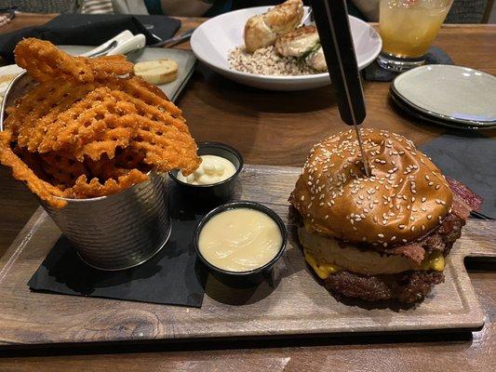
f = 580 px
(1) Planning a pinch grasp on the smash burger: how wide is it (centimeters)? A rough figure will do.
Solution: 12
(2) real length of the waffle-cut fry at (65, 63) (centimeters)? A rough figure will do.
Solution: 8
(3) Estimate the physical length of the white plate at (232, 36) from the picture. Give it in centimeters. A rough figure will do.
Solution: 23
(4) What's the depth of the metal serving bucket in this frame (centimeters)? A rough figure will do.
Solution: 42
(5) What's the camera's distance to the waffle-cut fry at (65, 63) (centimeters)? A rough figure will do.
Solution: 40
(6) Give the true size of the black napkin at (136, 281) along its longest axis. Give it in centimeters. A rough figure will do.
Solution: 13
